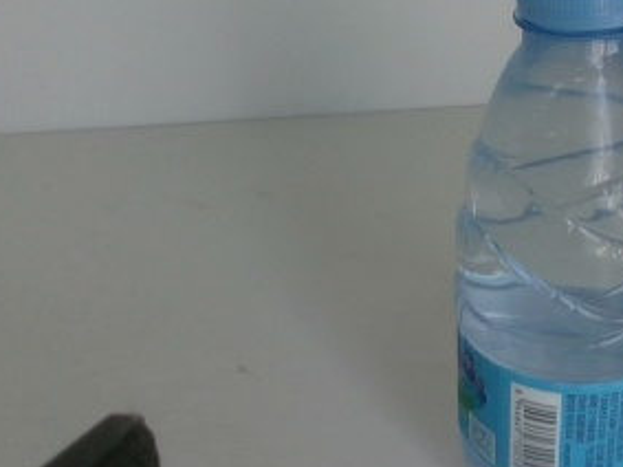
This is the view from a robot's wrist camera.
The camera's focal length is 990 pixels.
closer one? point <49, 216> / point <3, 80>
point <49, 216>
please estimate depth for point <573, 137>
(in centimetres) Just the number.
23.9
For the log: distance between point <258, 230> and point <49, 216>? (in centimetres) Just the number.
10.1
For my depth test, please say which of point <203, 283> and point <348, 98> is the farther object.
point <348, 98>
